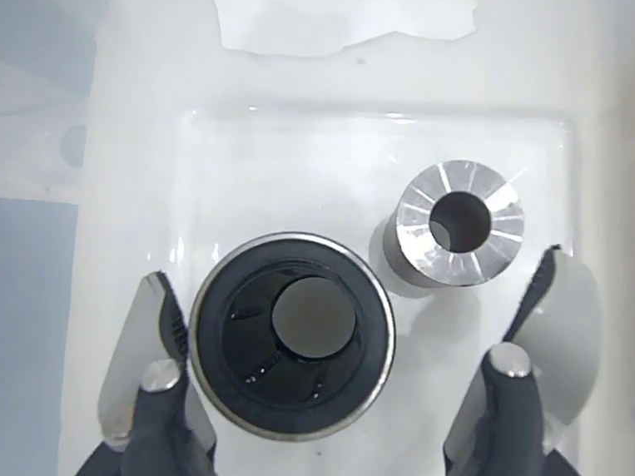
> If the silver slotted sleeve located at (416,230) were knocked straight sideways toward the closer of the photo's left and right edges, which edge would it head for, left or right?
right
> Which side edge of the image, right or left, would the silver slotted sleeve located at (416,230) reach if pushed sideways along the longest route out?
left
